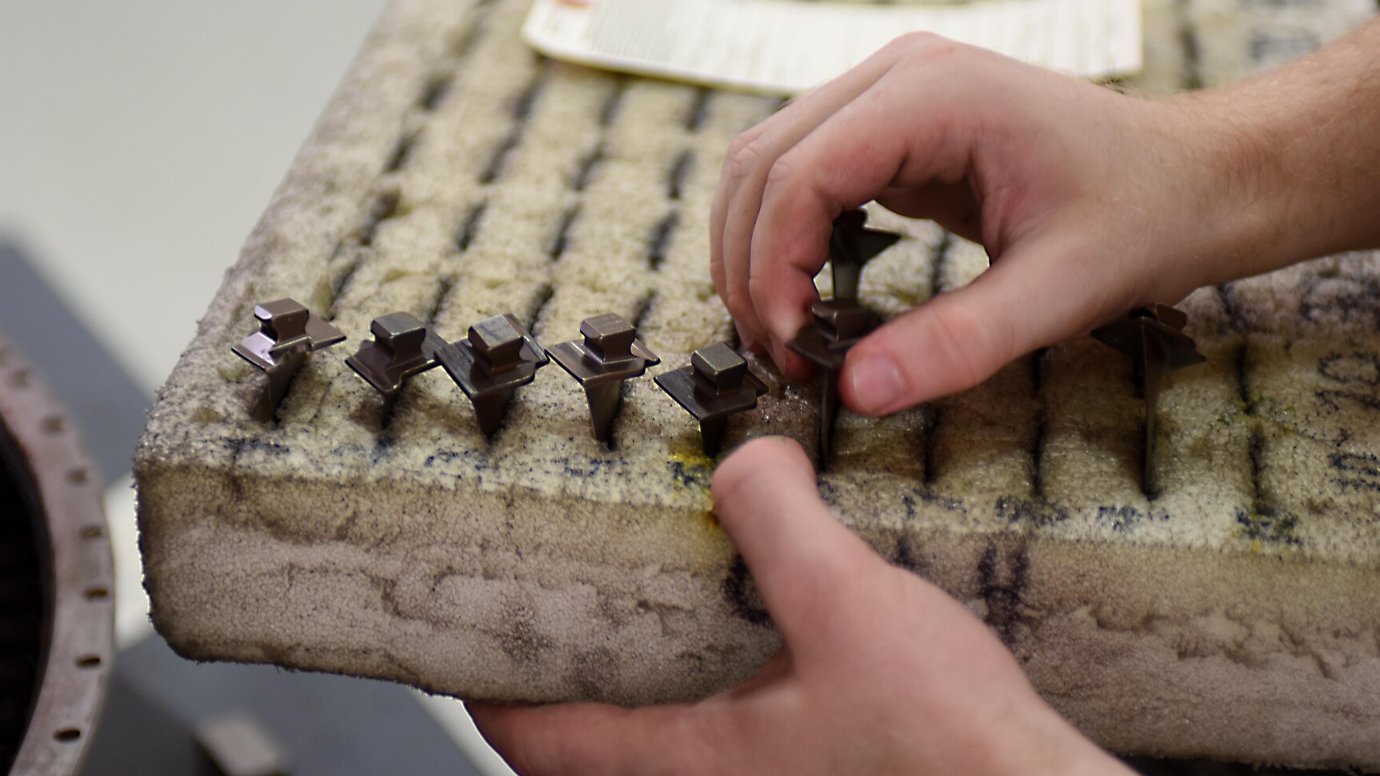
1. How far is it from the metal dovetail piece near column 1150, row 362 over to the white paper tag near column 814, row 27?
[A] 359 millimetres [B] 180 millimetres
B
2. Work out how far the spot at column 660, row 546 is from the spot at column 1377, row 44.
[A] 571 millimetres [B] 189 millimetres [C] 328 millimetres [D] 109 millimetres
B
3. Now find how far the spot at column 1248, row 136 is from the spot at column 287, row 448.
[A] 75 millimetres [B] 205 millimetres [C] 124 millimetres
B
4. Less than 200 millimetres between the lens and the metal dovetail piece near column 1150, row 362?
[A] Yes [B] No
B
